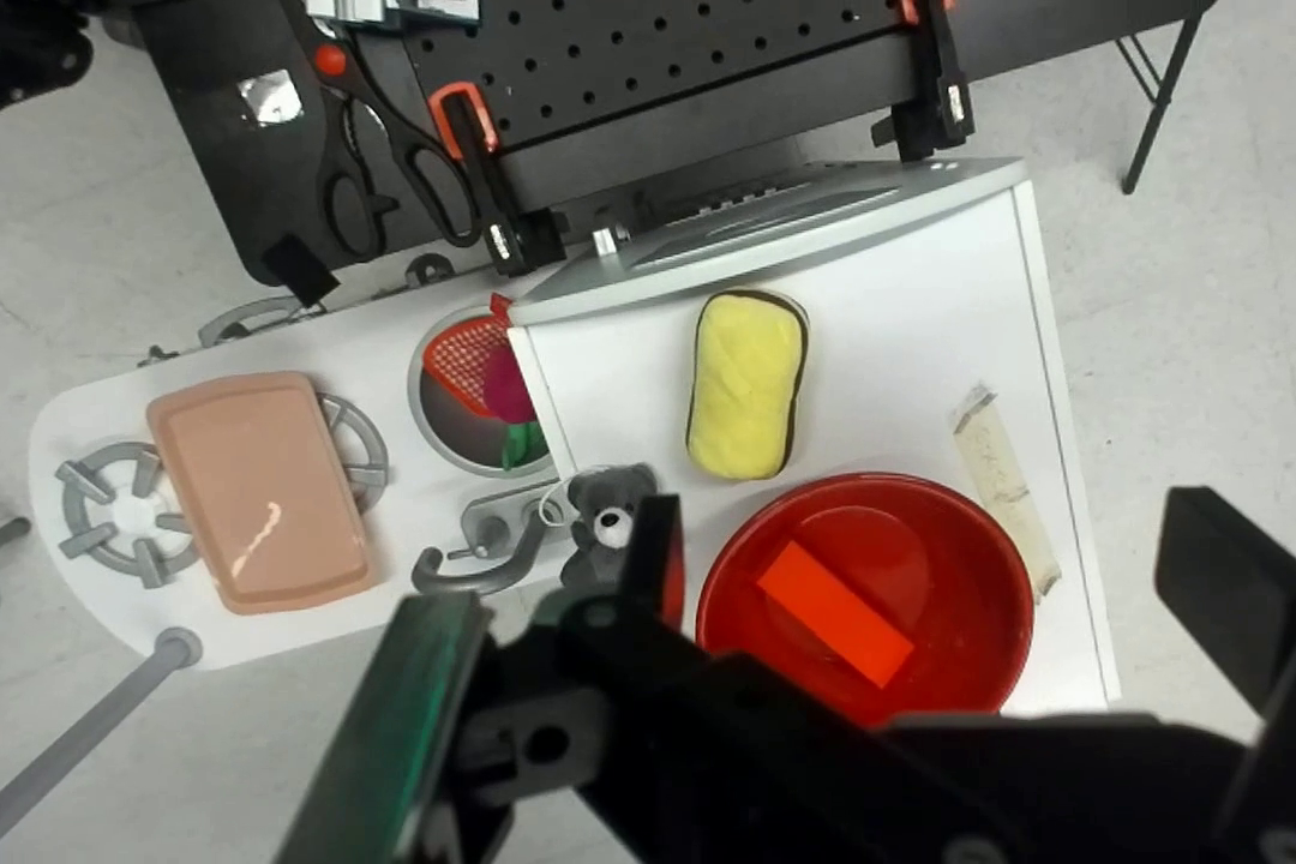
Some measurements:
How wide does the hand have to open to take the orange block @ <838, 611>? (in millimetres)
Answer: around 30 mm
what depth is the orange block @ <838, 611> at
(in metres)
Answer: around 0.445 m
